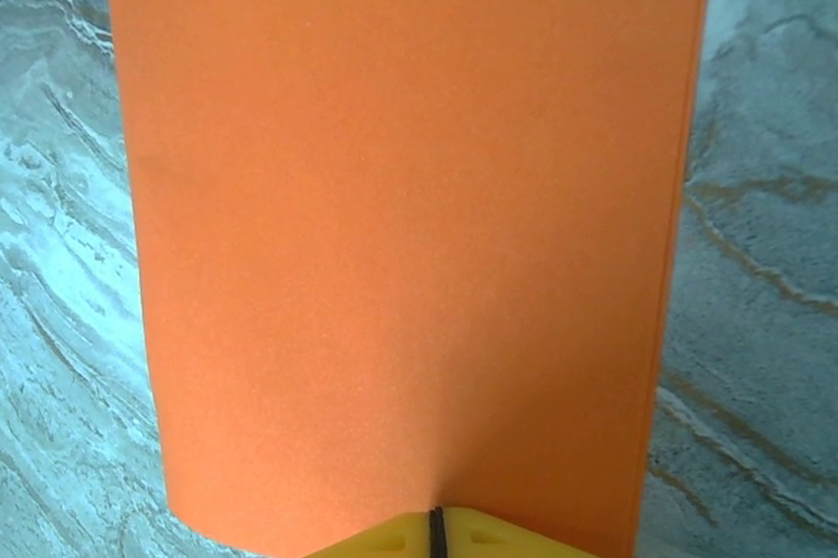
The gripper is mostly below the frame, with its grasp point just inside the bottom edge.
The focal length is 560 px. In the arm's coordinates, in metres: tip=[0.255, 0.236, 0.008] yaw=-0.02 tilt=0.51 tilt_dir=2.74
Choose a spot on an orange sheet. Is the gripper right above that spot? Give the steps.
Orange sheet: at (406, 188)
Going straight down, the gripper lands at: (444, 535)
Error right in the picture ≈ -0.003 m
Error up in the picture ≈ 0.057 m
Picture right, in the arm's axes = (cos(yaw), sin(yaw)) = (cos(-0.02), sin(-0.02)) = (1.000, -0.020)
Picture up, in the arm's axes = (-sin(yaw), cos(yaw)) = (0.020, 1.000)
Move = error right · picture right + error up · picture up = -0.003 · (1.000, -0.020) + 0.057 · (0.020, 1.000) = (-0.002, 0.057) m
Goal = tip + move = (0.255, 0.236) + (-0.002, 0.057) = (0.253, 0.293) m
Distance to move = √((-0.002)² + 0.057²) = 0.057 m
Lined up (within 0.02 m)? 0.057 ≥ 0.02, so no
